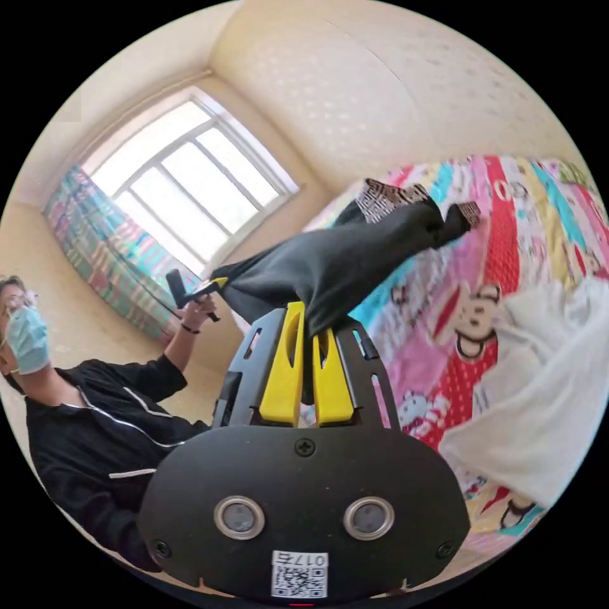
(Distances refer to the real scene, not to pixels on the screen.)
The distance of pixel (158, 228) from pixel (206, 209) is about 1.7 ft.
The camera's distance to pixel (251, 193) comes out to 5.6 ft.
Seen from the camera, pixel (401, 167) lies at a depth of 3.4 ft.
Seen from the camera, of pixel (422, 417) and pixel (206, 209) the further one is pixel (206, 209).
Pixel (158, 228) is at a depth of 4.2 ft.
